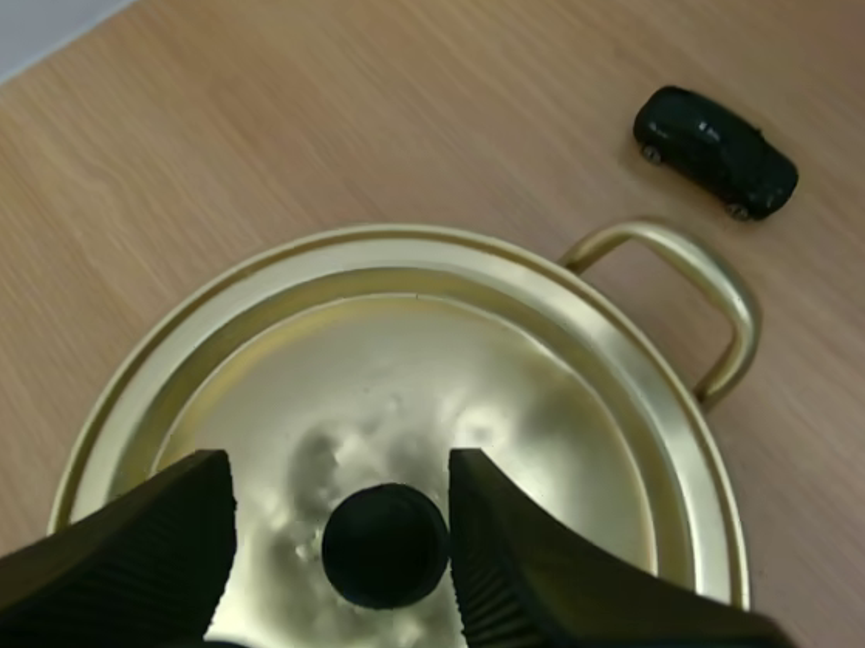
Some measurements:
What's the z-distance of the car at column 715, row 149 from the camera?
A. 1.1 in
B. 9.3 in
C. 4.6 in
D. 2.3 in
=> B. 9.3 in
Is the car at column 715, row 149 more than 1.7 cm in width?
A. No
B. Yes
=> B. Yes
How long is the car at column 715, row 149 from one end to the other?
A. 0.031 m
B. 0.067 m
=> B. 0.067 m
